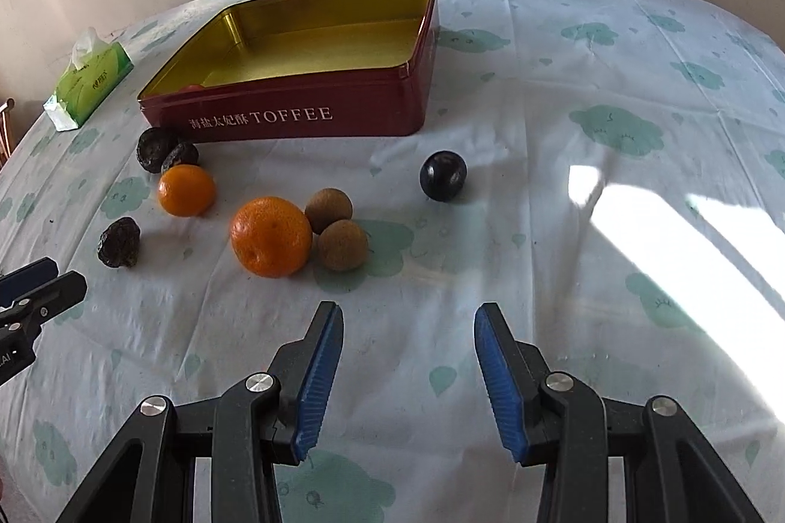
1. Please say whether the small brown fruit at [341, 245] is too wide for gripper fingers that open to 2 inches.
no
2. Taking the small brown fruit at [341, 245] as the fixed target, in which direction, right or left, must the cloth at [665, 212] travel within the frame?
left
